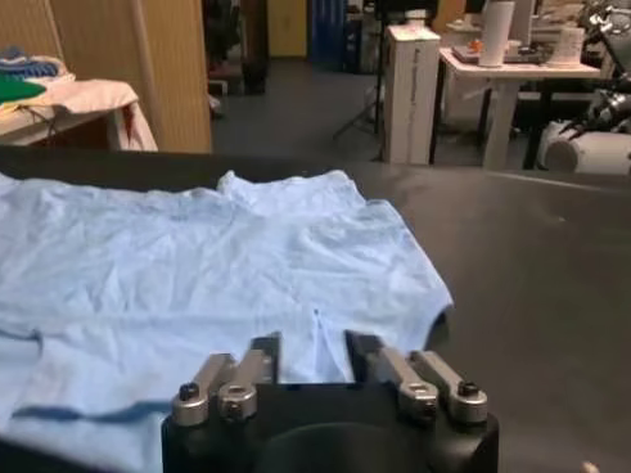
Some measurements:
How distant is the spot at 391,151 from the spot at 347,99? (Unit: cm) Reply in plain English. The segment joining the spot at 347,99 and the spot at 391,151 has a length of 352.7 centimeters.
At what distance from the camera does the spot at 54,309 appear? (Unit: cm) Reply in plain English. The spot at 54,309 is at a depth of 30.1 centimeters.
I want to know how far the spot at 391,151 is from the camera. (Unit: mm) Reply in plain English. The spot at 391,151 has a depth from the camera of 1272 millimeters.
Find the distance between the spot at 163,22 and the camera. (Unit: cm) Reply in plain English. The range from the camera to the spot at 163,22 is 212.9 centimeters.
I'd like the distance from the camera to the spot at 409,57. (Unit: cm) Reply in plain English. The spot at 409,57 appears at a camera distance of 114.8 centimeters.
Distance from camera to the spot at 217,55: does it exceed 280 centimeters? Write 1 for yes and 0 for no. 1
